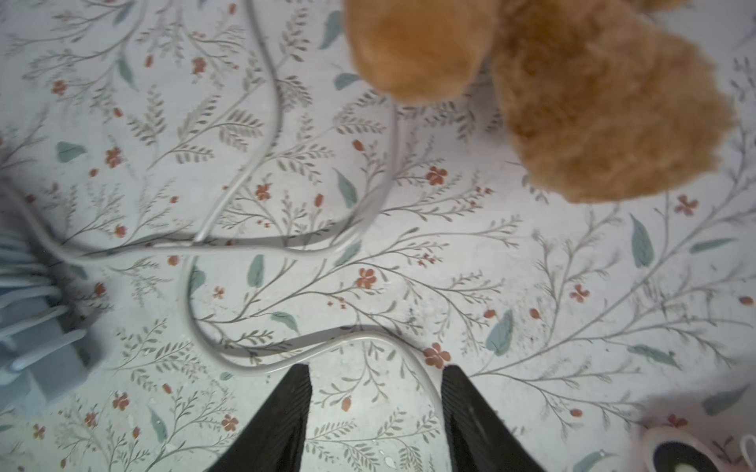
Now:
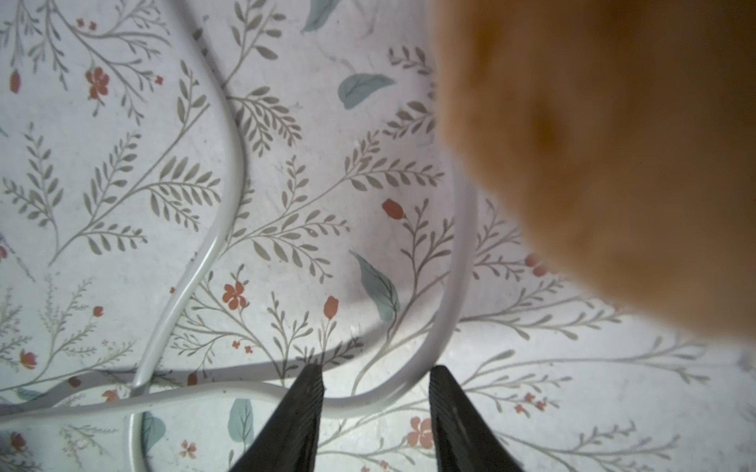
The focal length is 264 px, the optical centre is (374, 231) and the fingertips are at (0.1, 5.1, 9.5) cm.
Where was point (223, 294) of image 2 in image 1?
[256, 190]
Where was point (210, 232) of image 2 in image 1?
[253, 153]
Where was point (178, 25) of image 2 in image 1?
[251, 39]
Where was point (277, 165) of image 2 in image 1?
[296, 118]
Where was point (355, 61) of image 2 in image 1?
[344, 67]
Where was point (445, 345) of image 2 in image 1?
[381, 222]
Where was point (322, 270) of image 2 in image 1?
[315, 178]
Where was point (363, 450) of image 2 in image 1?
[330, 290]
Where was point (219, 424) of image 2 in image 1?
[241, 275]
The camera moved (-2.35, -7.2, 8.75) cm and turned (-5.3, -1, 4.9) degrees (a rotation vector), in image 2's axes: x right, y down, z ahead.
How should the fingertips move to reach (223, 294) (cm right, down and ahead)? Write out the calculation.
In image 1: (256, 190)
Lens distortion: small, but non-square pixels can throw off triangulation
Depth: about 12.9 cm
Right of the camera: about -7.4 cm
Down from the camera: about 2.9 cm
From the fingertips = (right, down, depth) - fingertips = (-7.4, 2.9, 12.9) - (0.1, 5.1, 9.5) = (-7.5, -2.2, 3.4) cm
Would the fingertips close on that exact spot? no
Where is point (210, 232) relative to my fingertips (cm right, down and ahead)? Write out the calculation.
In image 1: (253, 153)
Lens distortion: small, but non-square pixels can throw off triangulation
Depth: about 12.7 cm
Right of the camera = (x - centre x) * depth / focal length = (210 - 374) * 12.7 / 264 = -7.9 cm
Down from the camera = (y - centre y) * depth / focal length = (232 - 231) * 12.7 / 264 = 0.0 cm
From the fingertips = (right, down, depth) - fingertips = (-7.9, 0.0, 12.7) - (0.1, 5.1, 9.5) = (-8.0, -5.1, 3.2) cm
Would the fingertips close on that exact spot? no
